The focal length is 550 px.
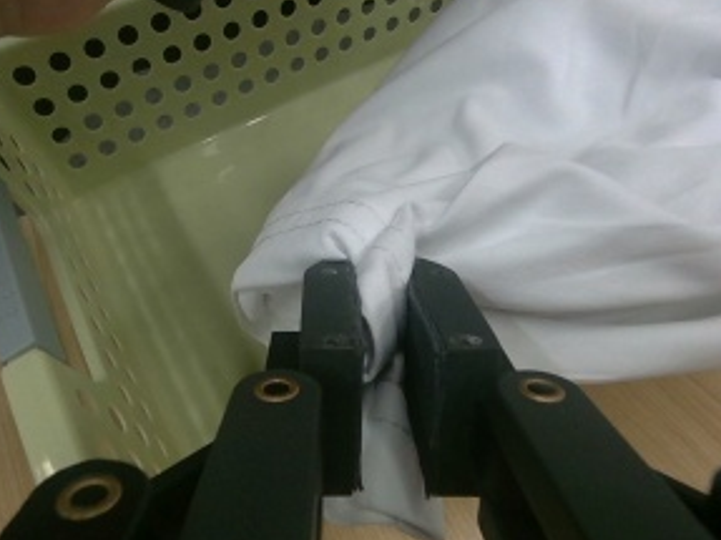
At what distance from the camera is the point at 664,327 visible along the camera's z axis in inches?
4.71

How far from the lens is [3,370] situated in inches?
5.00

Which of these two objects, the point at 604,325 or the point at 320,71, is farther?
the point at 320,71

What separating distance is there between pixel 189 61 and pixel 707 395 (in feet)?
0.833

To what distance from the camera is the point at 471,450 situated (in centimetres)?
7.9

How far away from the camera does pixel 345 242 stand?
0.109 m

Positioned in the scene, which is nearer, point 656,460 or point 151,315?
point 656,460

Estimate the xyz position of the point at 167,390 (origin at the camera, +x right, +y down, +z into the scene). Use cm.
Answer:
(-7.6, 4.7, 21.0)

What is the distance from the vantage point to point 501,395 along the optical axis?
7.0cm

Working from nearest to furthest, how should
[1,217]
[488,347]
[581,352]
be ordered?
[488,347], [581,352], [1,217]

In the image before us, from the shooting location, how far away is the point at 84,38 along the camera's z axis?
0.712 feet

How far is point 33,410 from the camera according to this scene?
0.397 ft

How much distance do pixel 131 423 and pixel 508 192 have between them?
5.05 inches

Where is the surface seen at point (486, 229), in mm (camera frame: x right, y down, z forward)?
(27, -9, 119)

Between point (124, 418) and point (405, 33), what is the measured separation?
251 millimetres

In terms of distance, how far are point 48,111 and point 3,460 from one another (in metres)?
0.145

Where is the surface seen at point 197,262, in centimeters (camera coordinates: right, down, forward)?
(-7.4, -0.3, 24.2)

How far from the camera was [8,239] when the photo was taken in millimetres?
151

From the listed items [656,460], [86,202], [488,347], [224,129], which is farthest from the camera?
[224,129]

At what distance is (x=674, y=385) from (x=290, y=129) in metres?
0.209

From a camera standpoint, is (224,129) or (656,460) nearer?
(656,460)

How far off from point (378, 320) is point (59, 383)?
0.279 ft

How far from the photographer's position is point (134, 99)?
0.246 metres
